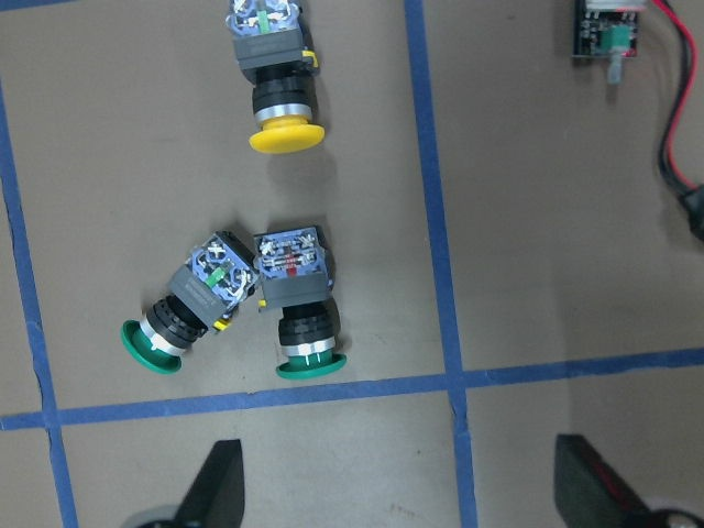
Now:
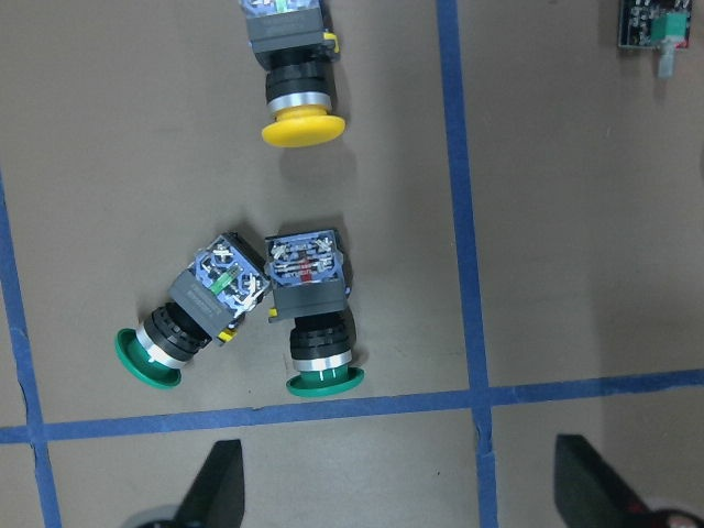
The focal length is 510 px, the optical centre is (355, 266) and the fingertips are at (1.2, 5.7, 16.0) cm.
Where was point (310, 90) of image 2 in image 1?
[292, 102]
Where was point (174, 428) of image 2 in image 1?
[176, 412]
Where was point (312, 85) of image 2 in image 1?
[293, 98]
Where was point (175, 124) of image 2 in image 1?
[172, 134]
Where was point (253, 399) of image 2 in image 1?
[247, 384]
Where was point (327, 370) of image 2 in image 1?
[312, 354]
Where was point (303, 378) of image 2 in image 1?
[290, 363]
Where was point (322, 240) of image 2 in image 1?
[305, 236]
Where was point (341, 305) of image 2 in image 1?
[324, 295]
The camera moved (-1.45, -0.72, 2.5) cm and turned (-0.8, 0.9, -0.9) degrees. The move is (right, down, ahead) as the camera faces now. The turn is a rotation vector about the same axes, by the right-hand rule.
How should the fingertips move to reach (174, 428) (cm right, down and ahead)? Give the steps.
Match in image 1: (176, 412)
Lens distortion: small
Corrected for the turn = (176, 412) rotated by (0.8, -0.9, 0.9) degrees = (165, 402)
Disparity in y = 402 - 428 = -26 px
Pixels from centre = 402 - 266 = 136 px
Depth = (focal length * move down - pixels from centre * move ahead) / disparity = (510 * (-0.72) - 136 * 2.5) / (-26) = (-367.2 - 340) / (-26) = -707.2 / (-26) = 27.2 cm
Right of the camera = (x - centre x) * depth / focal length = (174 - 355) * 27.2 / 510 = -9.7 cm
Down from the camera = (y - centre y) * depth / focal length = (428 - 266) * 27.2 / 510 = 8.6 cm
Offset = (right, down, depth) - fingertips = (-9.7, 8.6, 27.2) - (1.2, 5.7, 16.0) = (-10.9, 2.9, 11.2) cm
Would closing now pinch that exact spot? no
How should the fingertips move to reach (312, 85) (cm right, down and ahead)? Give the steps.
Match in image 1: (293, 98)
Lens distortion: small
Corrected for the turn = (293, 98) rotated by (0.8, -0.9, 0.9) degrees = (287, 89)
Disparity in x = 287 - 312 = -25 px
Pixels from centre = 287 - 355 = -68 px
Depth = (focal length * move right - pixels from centre * move ahead) / disparity = (510 * (-1.45) - (-68) * 2.5) / (-25) = (-739.5 - (-170)) / (-25) = -569.5 / (-25) = 22.8 cm
Right of the camera = (x - centre x) * depth / focal length = (312 - 355) * 22.8 / 510 = -1.9 cm
Down from the camera = (y - centre y) * depth / focal length = (85 - 266) * 22.8 / 510 = -8.1 cm
Offset = (right, down, depth) - fingertips = (-1.9, -8.1, 22.8) - (1.2, 5.7, 16.0) = (-3.1, -13.8, 6.8) cm
Would closing now pinch that exact spot? no
